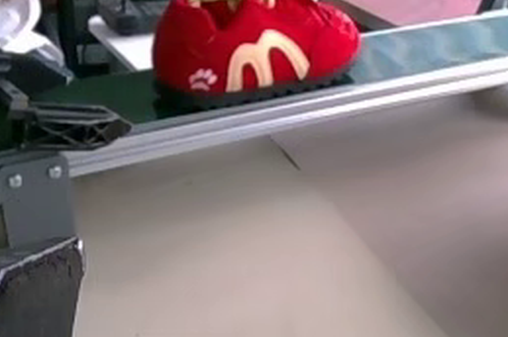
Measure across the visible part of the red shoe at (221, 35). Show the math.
Real size ≈ 12.8 cm
Opposite edges: (154, 49), (341, 12)
Apparent size = √((341 − 154)² + (49 − 12)²) = 191 px
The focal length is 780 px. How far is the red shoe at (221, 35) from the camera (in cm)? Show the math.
Distance from the camera = focal length × real size / apparent size = 780 × 12.8 / 191 = 52.3 cm
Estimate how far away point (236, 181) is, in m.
0.560
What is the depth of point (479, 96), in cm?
68.4
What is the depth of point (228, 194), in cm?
54.5
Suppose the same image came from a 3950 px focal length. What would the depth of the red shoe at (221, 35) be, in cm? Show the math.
Distance from the camera = focal length × real size / apparent size = 3950 × 12.8 / 191 = 264.7 cm
